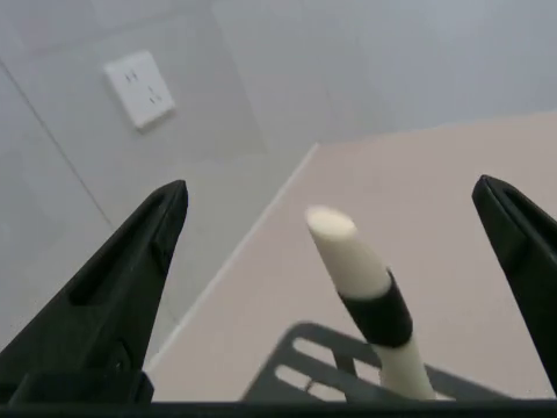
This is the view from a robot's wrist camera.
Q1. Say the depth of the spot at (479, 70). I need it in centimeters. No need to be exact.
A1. Its depth is about 179 cm.

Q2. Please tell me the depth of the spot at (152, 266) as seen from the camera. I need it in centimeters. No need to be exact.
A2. Its depth is about 10 cm.

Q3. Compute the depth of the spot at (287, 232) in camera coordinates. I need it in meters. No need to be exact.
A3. Around 0.80 m.

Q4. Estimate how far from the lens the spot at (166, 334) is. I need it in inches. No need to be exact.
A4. I'd estimate 24 in.

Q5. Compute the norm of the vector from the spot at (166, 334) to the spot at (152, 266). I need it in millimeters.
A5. I'd say 558 mm.

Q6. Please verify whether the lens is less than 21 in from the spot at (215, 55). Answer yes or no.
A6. No.

